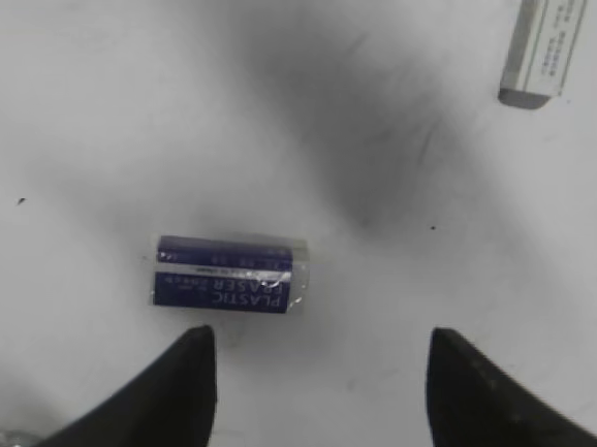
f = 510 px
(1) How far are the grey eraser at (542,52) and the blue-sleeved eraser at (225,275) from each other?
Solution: Somewhere around 11.9 centimeters.
